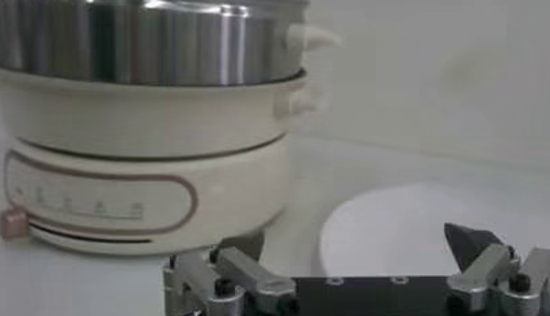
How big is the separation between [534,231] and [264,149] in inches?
11.73

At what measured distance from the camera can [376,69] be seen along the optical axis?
0.706 metres

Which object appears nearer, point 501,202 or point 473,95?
point 501,202

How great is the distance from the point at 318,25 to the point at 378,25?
0.326 feet

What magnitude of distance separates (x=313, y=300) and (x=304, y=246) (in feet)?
0.911

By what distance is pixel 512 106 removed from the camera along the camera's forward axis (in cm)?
65.7

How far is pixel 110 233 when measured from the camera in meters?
0.388

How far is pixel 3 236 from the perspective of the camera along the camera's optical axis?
0.405m

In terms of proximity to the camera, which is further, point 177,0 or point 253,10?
point 253,10

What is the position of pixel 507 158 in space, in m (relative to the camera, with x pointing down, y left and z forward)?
(0.001, -0.376, 0.682)

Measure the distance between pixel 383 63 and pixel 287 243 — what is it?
388mm

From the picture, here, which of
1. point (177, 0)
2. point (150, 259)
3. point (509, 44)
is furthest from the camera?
point (509, 44)

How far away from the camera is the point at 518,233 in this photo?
0.446 metres

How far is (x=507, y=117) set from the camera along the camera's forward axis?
0.664m

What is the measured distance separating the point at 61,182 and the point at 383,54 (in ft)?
1.645

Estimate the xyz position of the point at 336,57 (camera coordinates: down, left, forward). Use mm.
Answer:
(-165, -101, 721)

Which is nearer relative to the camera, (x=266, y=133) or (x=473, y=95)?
(x=266, y=133)

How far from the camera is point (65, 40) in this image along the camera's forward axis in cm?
33.1

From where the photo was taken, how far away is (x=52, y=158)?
0.376 metres

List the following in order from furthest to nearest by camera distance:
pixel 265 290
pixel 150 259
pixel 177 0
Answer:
1. pixel 150 259
2. pixel 177 0
3. pixel 265 290

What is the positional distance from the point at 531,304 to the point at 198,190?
0.289 m

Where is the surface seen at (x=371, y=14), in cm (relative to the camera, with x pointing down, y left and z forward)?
(-22.8, -15.3, 68.4)

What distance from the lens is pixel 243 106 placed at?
1.258 ft
